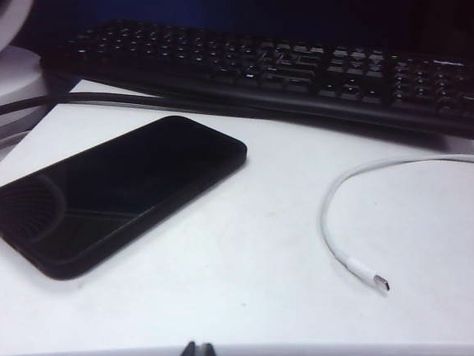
Operator: If the goal is to get the black phone at <70, 213> nearer the photo's vertical midline, should I tap its right or left side?
Robot: left
Operator: Scanning the photo from its left edge to its right, does the centre come after or before the black keyboard at <397, 90>?
Robot: before
